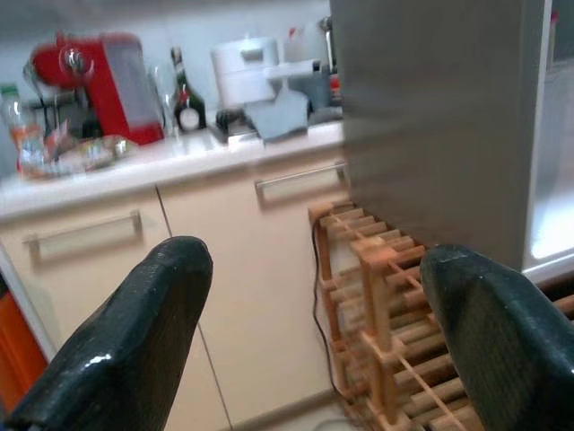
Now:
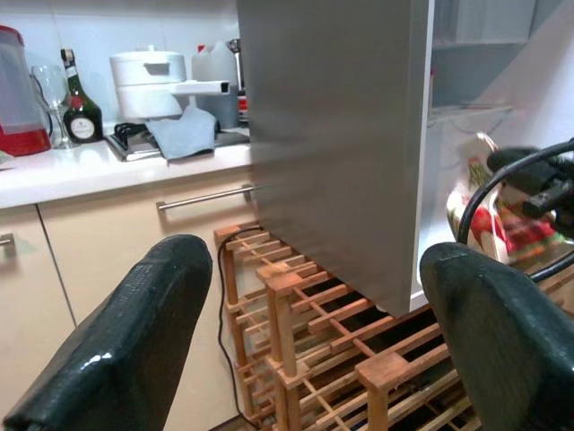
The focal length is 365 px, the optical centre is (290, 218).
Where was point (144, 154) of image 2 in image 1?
[243, 136]
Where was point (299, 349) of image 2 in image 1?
[395, 326]
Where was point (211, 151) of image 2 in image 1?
[304, 130]
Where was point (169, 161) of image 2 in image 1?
[265, 141]
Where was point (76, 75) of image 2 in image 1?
[183, 70]
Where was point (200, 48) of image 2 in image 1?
[291, 31]
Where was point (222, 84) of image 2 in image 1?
[314, 63]
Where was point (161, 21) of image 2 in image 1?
[255, 9]
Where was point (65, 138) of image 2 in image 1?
[176, 128]
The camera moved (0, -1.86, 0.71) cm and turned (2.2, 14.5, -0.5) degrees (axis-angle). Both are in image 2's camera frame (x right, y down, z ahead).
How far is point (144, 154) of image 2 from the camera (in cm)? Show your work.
Same point in image 1: (243, 136)
Lens distortion: small
Without the rotation = (243, 136) rotated by (-2.2, -14.5, 0.5) degrees = (145, 145)
Shift in y = 145 - 154 = -9 px, too small to triangulate
Depth: about 70.5 cm
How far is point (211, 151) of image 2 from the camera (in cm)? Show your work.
Same point in image 1: (304, 130)
Lens distortion: small
Without the rotation = (304, 130) rotated by (-2.2, -14.5, 0.5) degrees = (211, 143)
Shift in y = 143 - 151 = -8 px, too small to triangulate
Depth: about 70.9 cm
